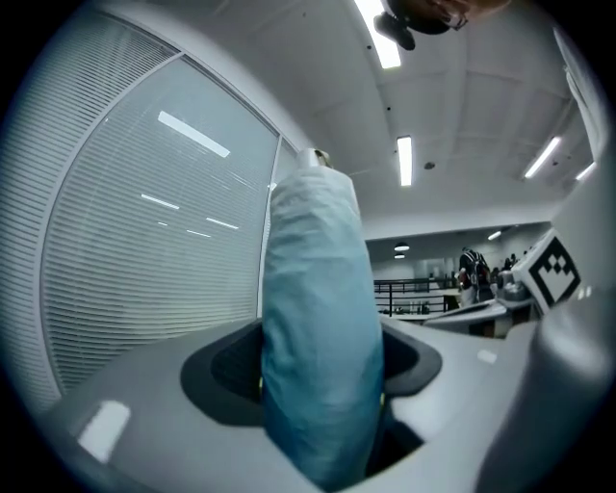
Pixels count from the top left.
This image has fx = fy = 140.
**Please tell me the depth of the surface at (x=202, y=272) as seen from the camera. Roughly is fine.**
Depth: 0.60 m.

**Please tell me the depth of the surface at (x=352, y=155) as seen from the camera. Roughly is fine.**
Depth: 2.72 m.

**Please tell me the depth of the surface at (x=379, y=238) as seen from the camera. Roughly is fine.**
Depth: 3.65 m.

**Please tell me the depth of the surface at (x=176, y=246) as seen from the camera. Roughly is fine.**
Depth: 0.51 m.

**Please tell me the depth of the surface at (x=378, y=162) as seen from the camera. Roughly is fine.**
Depth: 2.79 m.

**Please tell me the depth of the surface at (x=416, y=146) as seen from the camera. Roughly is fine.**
Depth: 2.27 m.

